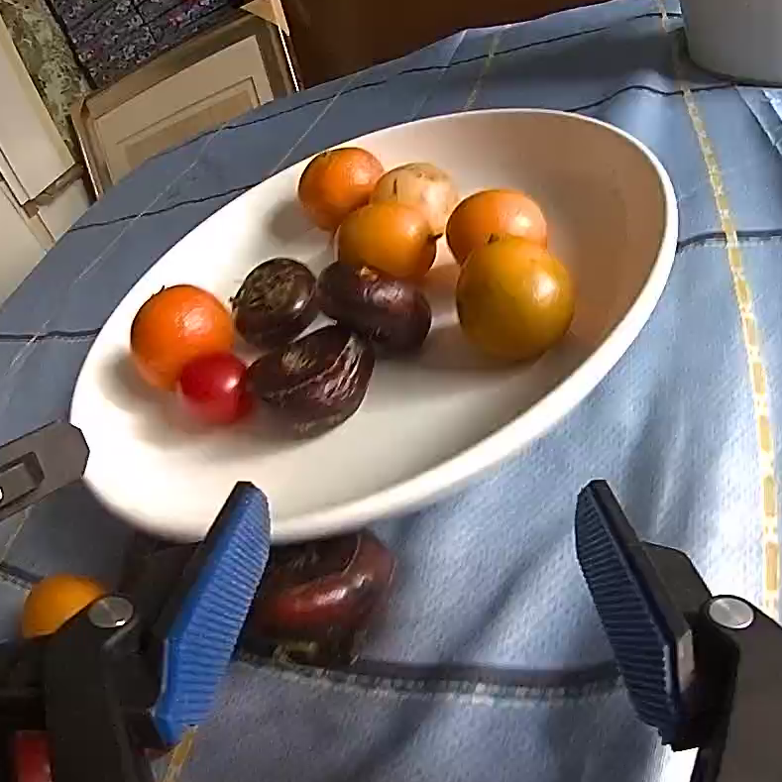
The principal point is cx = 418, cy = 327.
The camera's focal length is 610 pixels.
in camera coordinates (x right, y down, z forward), what is the position of the dark chestnut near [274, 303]? use millimetres.
Answer: (-61, -14, 242)
